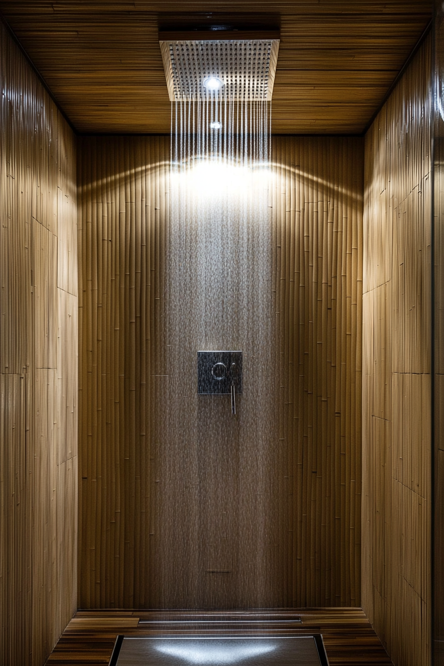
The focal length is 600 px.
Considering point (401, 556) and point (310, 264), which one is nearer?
point (401, 556)

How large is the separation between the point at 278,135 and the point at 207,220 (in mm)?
693

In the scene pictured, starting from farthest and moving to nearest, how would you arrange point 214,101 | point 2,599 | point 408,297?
point 214,101 > point 408,297 > point 2,599

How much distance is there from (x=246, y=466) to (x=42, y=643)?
54.7 inches

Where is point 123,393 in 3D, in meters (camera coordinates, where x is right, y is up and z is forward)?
(-0.59, -0.36, 3.56)

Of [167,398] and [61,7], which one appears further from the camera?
[167,398]

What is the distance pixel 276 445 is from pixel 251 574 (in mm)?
768

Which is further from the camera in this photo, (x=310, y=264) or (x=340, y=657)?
(x=310, y=264)

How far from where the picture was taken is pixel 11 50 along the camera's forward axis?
2490 millimetres

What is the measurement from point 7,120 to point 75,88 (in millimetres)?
711

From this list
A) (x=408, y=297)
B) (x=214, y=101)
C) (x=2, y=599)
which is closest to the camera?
(x=2, y=599)

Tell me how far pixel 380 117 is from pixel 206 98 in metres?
0.94

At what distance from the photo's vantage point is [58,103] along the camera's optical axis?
10.4 ft

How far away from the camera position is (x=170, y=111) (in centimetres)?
329

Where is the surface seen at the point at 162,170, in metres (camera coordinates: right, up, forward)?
(-0.36, 0.98, 3.61)

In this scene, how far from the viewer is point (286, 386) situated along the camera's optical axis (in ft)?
11.6

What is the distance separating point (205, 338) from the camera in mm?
3541

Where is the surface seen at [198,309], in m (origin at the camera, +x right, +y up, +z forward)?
(-0.14, 0.14, 3.54)

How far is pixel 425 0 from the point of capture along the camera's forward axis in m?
2.25

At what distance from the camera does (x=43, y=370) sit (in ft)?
9.43

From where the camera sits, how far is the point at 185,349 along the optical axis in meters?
3.55

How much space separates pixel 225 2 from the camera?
2307mm

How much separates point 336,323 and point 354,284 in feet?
0.85
